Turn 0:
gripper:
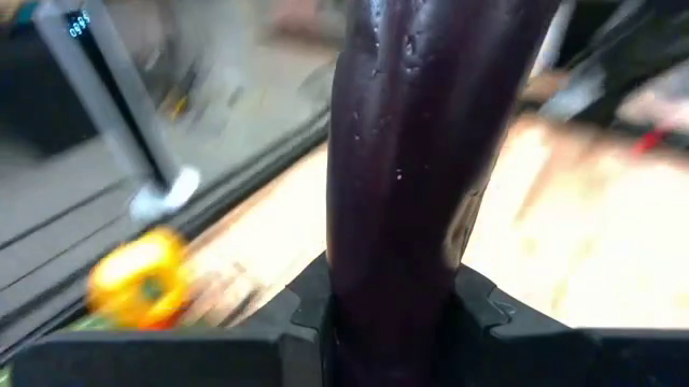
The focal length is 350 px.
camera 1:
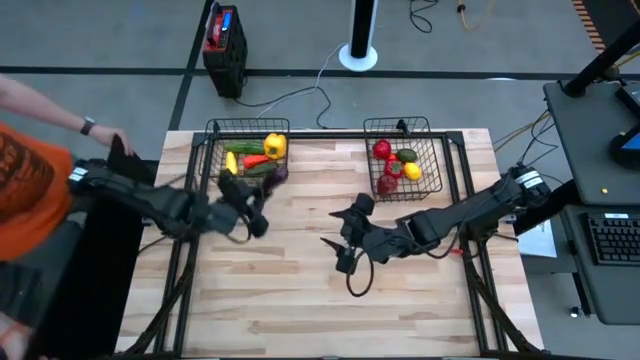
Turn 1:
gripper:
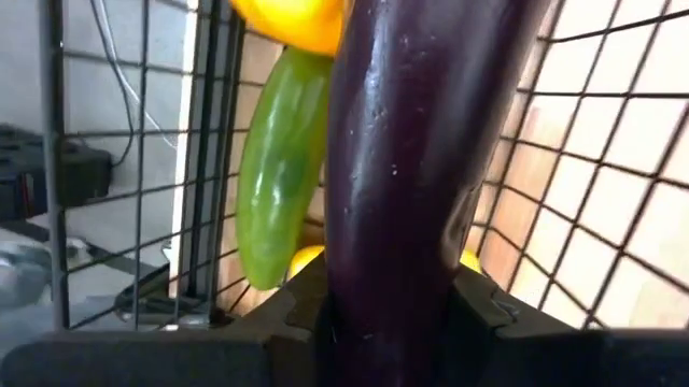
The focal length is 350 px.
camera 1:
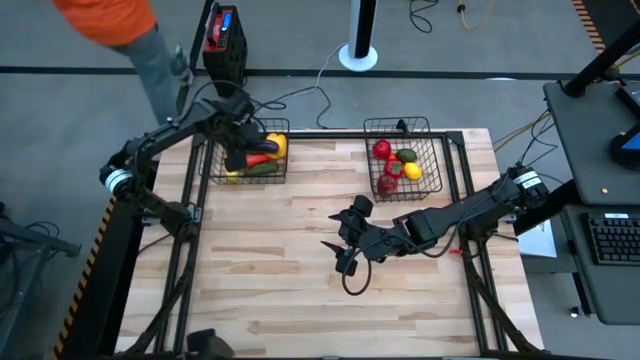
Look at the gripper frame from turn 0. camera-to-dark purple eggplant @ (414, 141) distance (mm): 61
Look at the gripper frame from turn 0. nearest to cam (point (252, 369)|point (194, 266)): point (252, 369)
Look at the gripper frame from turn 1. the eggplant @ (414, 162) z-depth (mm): 63
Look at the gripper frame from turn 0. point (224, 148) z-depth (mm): 2147
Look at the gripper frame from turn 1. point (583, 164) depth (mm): 206
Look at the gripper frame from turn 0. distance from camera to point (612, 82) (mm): 513
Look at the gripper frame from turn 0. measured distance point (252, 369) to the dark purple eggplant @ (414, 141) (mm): 43
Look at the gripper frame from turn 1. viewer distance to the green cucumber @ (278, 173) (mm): 202
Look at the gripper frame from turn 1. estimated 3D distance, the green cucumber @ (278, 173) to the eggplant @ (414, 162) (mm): 148
